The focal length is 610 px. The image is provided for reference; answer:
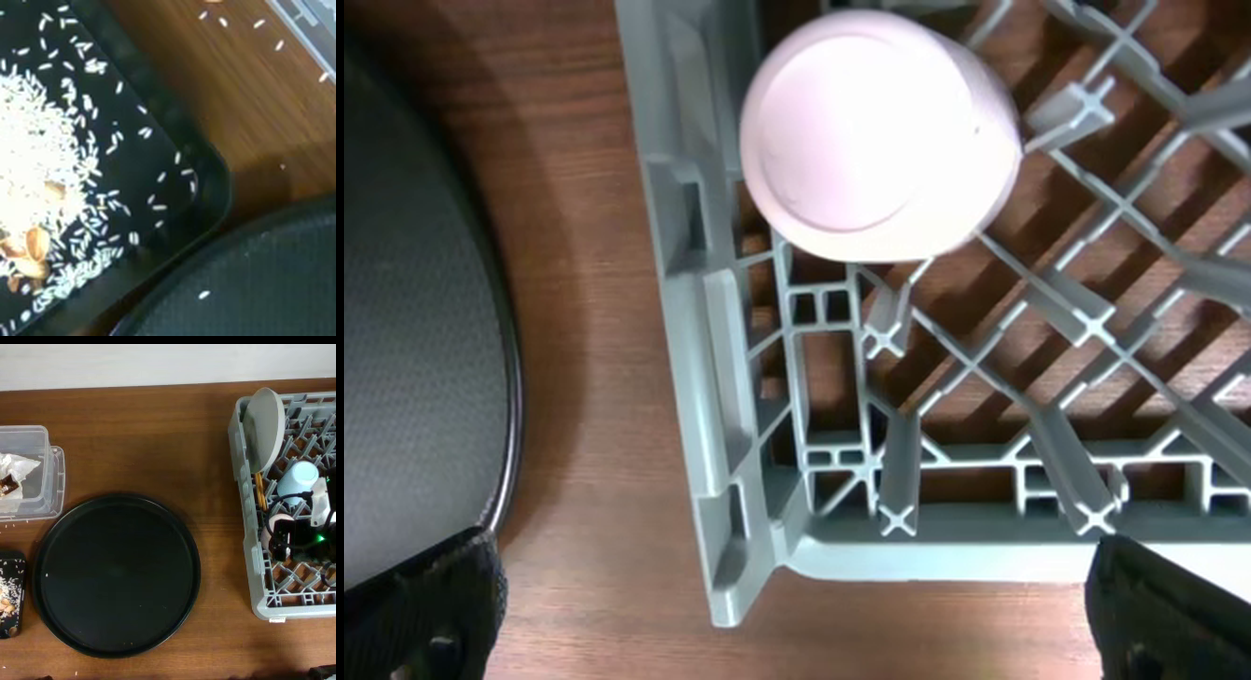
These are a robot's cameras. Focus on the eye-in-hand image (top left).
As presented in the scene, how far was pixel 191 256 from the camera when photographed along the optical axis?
360 millimetres

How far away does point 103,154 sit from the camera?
13.75 inches

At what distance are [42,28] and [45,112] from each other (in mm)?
48

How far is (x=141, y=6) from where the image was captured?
353mm

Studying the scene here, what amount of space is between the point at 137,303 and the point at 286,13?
0.187 meters

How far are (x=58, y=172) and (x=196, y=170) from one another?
0.260 feet

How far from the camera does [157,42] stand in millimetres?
355

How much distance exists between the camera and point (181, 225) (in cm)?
35.5

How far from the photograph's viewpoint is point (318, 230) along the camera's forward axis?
0.368m

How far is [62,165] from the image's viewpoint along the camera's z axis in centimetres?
34.6

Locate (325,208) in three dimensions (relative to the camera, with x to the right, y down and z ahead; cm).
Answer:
(8.8, 2.3, 36.7)

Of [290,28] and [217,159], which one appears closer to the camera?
[217,159]

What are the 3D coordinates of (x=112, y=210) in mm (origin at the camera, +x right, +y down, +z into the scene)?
(-33, 24, 351)

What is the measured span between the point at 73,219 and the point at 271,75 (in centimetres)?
14.1

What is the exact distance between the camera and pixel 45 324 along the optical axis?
34.6 cm

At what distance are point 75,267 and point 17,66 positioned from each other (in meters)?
0.121

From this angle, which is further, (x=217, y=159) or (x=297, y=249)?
(x=297, y=249)

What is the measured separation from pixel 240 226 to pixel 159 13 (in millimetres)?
131

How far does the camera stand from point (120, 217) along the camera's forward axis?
1.155ft

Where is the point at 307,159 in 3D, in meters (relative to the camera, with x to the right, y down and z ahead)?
(0.078, -0.005, 0.370)
